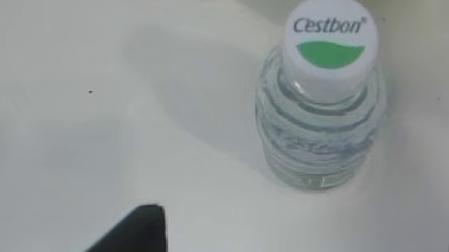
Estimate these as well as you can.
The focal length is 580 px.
move needed by the fingertips to reach the bottle at (x=322, y=96), gripper frame
I need it in centimetres. Reply in plain English.
Answer: 0.6 centimeters right, 0.2 centimeters up and 8.0 centimeters forward, relative to the hand.
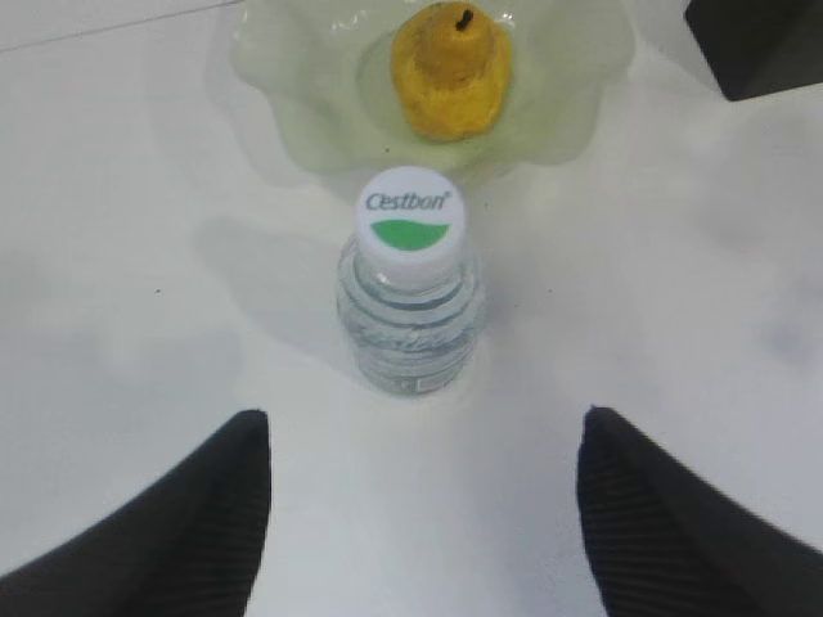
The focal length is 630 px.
move needed by the fingertips to reach the bottle at (x=409, y=286), gripper frame
I need it in centimetres. Reply in plain English.
Answer: 0.3 centimeters left, 0.8 centimeters up and 7.0 centimeters forward, relative to the hand.
